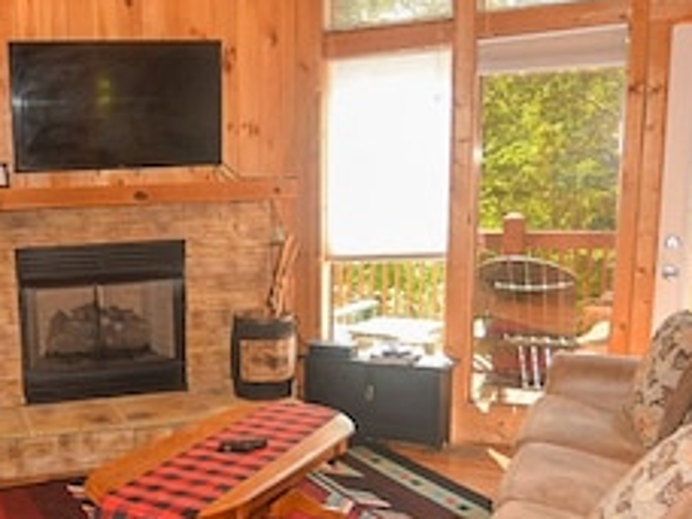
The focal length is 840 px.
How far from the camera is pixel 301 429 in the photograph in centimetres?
355

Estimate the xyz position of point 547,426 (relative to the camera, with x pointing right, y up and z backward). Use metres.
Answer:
(0.75, -0.67, -3.50)

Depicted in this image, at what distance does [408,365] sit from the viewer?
184 inches

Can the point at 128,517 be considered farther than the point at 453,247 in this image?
No

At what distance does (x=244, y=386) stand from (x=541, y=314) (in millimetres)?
1654

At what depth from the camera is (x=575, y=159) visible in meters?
4.79

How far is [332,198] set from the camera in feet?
17.2

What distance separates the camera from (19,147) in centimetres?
441

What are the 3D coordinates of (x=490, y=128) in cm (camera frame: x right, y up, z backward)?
(71, 68, -488)

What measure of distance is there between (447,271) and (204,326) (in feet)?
4.63

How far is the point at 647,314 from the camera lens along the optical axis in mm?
4625

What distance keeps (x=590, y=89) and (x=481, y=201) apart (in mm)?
747

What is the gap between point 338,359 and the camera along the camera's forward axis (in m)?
4.81

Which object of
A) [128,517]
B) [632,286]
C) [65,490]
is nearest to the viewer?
[128,517]

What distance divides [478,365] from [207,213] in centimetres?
175

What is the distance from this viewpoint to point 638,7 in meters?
4.55

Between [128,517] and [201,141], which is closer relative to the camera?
[128,517]

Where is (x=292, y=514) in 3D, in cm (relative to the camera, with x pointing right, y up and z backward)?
(-25, -113, -367)

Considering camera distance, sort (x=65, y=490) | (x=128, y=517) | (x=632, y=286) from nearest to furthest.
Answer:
1. (x=128, y=517)
2. (x=65, y=490)
3. (x=632, y=286)

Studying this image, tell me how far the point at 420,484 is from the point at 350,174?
6.23ft

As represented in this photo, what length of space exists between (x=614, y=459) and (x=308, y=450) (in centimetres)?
109

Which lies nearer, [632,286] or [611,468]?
[611,468]

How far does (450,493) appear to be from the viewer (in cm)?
412
